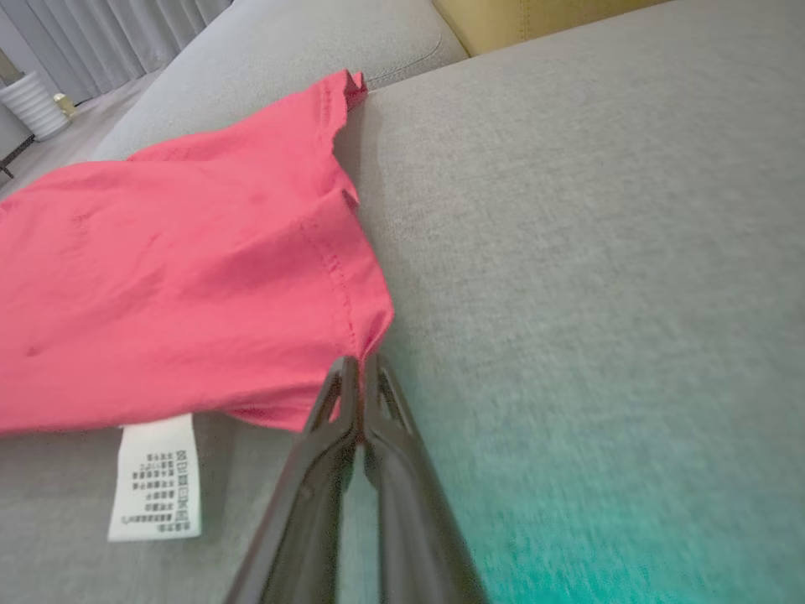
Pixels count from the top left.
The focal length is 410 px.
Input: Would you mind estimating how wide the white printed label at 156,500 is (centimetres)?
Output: My estimate is 2 cm.
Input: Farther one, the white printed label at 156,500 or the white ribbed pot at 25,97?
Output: The white ribbed pot, by depth.
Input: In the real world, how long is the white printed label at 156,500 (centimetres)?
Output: 3 cm end to end.
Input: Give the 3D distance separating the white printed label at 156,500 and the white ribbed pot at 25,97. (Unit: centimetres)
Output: Approximately 377 cm.
